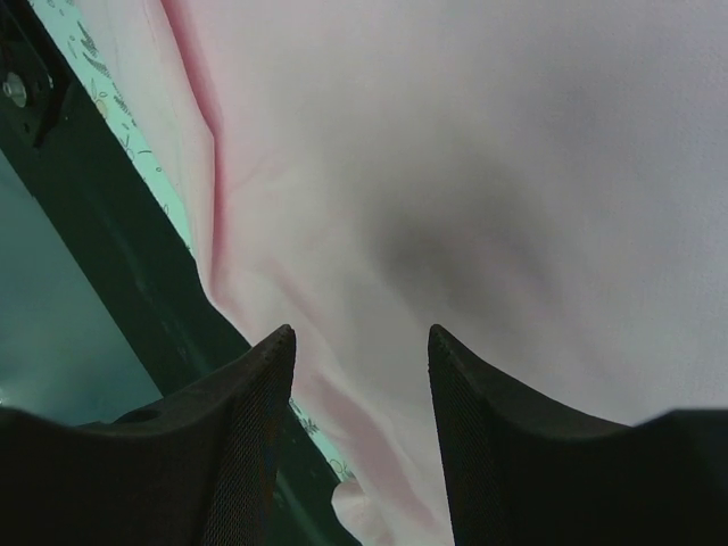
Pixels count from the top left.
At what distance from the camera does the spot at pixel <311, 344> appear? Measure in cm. Somewhere near 21.9 centimeters.
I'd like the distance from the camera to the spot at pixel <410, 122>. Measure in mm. That's 154 millimeters.
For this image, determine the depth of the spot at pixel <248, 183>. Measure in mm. Approximately 203 millimeters.
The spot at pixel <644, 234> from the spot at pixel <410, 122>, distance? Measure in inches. Around 3.2 inches.
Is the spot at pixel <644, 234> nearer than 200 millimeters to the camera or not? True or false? True.
